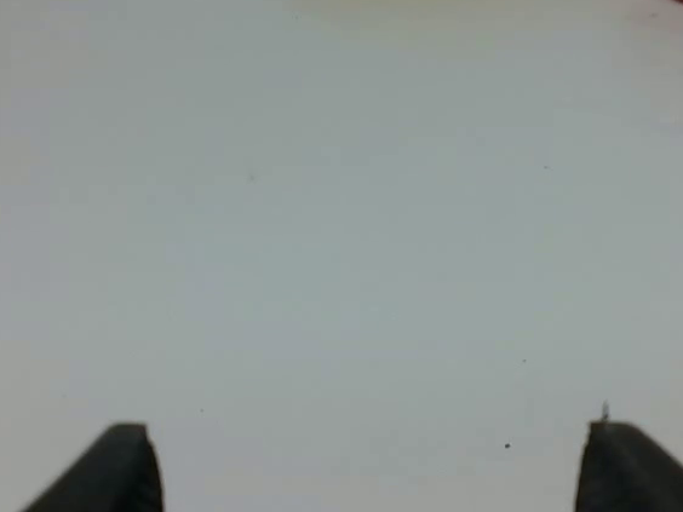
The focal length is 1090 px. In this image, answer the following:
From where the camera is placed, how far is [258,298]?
0.334 meters

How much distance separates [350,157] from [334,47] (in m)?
0.076

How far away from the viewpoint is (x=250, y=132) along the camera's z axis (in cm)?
39.9

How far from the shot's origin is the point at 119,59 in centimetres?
44.3

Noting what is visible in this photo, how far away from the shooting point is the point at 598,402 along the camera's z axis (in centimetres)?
29.5

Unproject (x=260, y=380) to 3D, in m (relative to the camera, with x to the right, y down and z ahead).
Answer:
(-0.023, 0.035, 0.308)

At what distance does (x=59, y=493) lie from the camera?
0.323 ft

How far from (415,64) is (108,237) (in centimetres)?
14.2

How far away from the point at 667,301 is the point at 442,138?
106 mm

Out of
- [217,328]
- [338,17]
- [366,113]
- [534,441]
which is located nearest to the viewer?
[534,441]

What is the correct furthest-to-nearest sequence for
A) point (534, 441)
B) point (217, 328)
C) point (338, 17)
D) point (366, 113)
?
point (338, 17) → point (366, 113) → point (217, 328) → point (534, 441)

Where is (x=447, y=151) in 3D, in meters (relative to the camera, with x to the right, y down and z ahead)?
(0.037, -0.037, 0.383)

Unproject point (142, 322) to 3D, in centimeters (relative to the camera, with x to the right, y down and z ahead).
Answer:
(-6.0, 2.0, 32.9)

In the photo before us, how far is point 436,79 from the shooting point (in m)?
0.417

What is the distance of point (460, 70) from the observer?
42.1cm

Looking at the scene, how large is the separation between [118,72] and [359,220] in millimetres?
139

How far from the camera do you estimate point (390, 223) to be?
356 millimetres

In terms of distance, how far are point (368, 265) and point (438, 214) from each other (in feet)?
0.107

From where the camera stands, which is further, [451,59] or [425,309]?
[451,59]

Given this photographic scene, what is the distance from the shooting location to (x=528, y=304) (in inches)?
12.75

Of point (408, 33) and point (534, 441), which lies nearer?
point (534, 441)

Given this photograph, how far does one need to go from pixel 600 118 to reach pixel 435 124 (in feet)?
0.193
